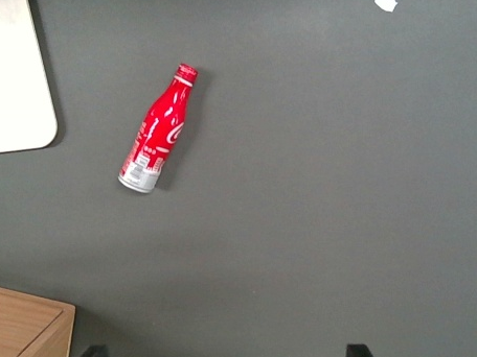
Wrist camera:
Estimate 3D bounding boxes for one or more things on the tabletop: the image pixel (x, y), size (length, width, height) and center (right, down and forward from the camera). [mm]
red bottle: [163, 122]; [185, 51, 49]; [-106, -71, 586] mm

